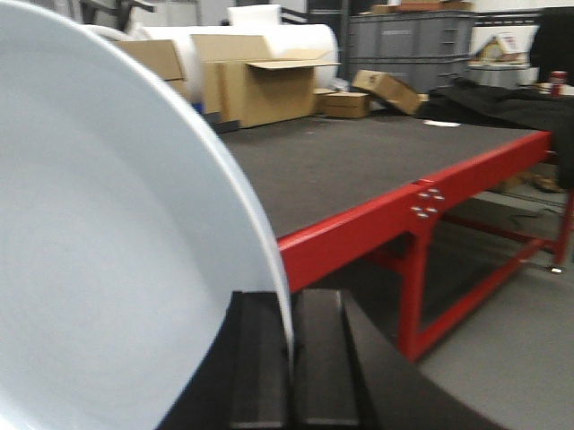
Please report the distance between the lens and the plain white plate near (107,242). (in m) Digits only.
0.15

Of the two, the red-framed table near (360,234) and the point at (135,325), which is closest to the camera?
point at (135,325)

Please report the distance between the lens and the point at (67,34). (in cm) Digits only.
12

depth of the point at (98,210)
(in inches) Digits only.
6

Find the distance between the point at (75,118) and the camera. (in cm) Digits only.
14

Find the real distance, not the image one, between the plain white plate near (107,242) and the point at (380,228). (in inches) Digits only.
34

